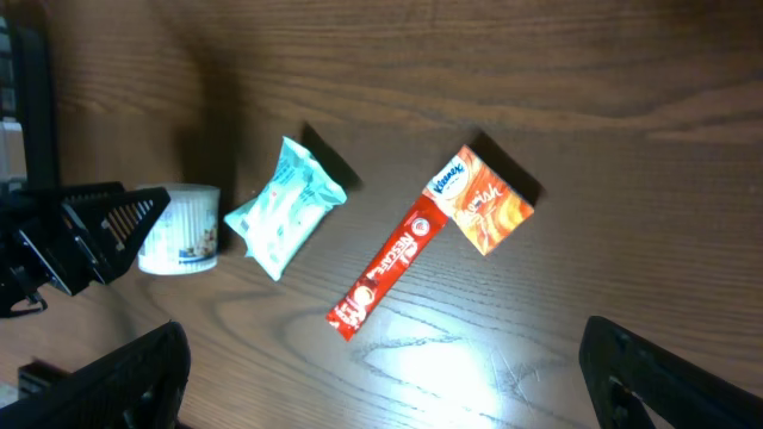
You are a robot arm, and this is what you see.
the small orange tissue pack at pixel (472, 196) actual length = 6.9 centimeters
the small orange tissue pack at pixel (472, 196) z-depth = 29.4 centimeters
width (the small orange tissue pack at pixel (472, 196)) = 4.7 centimeters
